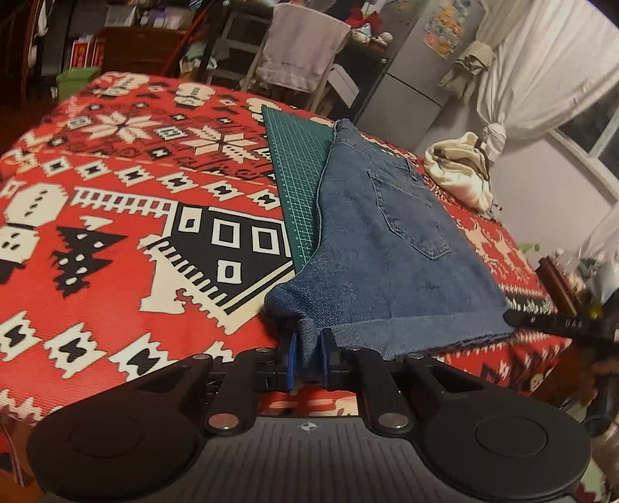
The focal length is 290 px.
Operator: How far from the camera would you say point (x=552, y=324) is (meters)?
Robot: It's about 0.23 m away.
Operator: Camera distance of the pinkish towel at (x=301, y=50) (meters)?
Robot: It's roughly 0.91 m from the lens.
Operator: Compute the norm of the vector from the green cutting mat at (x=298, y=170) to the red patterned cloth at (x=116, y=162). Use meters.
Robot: Just about 0.21 m.
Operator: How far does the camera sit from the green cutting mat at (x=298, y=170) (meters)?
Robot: Its depth is about 0.33 m.
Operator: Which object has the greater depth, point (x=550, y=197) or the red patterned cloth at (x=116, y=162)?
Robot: Point (x=550, y=197), by depth.
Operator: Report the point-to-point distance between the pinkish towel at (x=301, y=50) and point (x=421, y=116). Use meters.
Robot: Around 1.01 m, point to point.
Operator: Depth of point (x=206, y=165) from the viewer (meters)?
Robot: Looks like 0.27 m.
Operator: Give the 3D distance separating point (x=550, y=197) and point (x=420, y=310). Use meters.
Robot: Estimated: 1.38 m.
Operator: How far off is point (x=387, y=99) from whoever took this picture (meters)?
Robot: That's 1.45 m.
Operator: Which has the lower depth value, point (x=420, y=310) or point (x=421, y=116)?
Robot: It looks like point (x=420, y=310) is nearer.
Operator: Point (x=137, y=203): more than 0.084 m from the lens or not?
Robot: yes
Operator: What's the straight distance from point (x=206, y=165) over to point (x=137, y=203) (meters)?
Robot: It's about 0.09 m.
